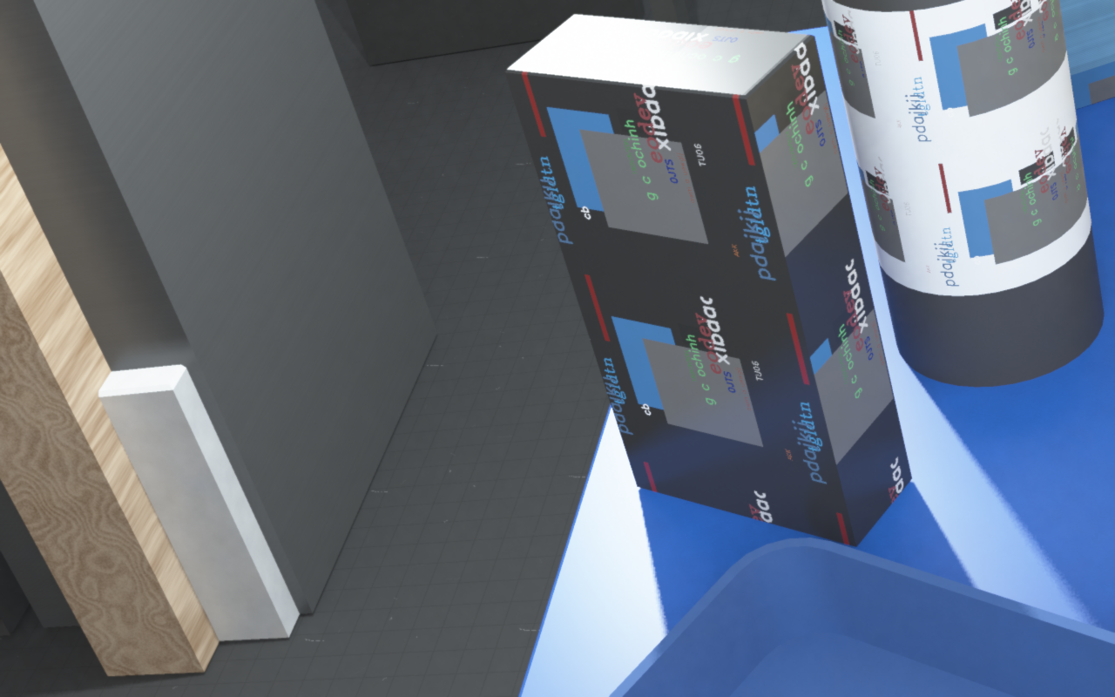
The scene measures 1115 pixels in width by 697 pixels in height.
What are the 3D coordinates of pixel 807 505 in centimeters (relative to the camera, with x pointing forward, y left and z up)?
(65.2, -8.3, -5.2)

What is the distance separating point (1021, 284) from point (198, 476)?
128.8cm

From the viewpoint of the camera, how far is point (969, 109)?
63.8 cm

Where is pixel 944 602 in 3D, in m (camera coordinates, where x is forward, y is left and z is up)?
(0.570, -0.112, -0.073)

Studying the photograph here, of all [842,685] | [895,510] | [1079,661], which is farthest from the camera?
[895,510]

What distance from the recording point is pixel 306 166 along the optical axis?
81.31 inches

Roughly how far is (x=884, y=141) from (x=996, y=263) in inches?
2.28

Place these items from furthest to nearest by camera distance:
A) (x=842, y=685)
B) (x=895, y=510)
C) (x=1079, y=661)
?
(x=895, y=510) → (x=842, y=685) → (x=1079, y=661)

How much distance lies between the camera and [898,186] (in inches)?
26.25

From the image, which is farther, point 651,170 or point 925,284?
point 925,284

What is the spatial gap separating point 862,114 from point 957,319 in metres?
0.082

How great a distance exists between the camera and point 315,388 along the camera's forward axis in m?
2.039

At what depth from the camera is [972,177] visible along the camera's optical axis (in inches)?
25.67

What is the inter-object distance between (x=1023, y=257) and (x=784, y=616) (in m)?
0.155

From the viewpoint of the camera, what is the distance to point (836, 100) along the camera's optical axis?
904 mm

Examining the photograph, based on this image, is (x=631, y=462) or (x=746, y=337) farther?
(x=631, y=462)

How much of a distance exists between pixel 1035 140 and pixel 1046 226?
3.4 centimetres

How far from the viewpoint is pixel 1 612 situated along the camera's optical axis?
6.831ft

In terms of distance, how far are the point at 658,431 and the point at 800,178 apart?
0.128 metres

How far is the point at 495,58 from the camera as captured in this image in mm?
2967

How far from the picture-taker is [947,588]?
1.856 feet

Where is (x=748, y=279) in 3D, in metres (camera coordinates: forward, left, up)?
(0.603, -0.059, 0.021)
